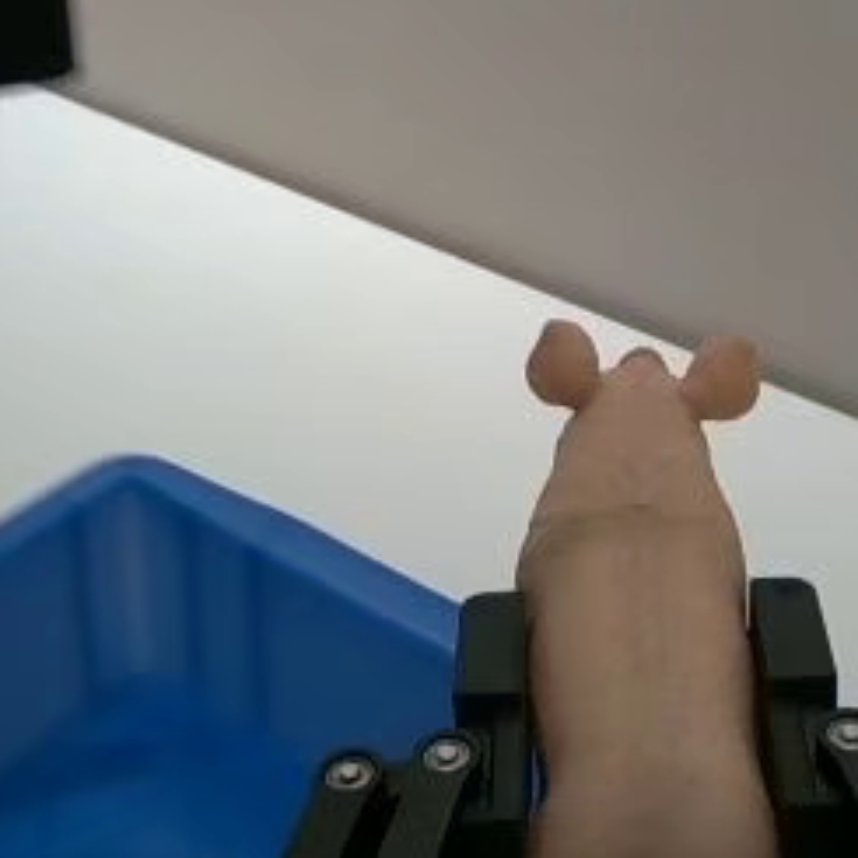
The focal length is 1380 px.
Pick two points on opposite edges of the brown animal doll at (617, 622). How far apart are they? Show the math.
Actual size ≈ 2.4 cm
Endpoints: (534, 623), (744, 621)
Size in pixels = √((744 - 534)² + (623 - 621)²) = 210 px
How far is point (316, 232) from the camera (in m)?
0.620
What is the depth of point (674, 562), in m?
0.158
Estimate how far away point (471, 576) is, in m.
0.445
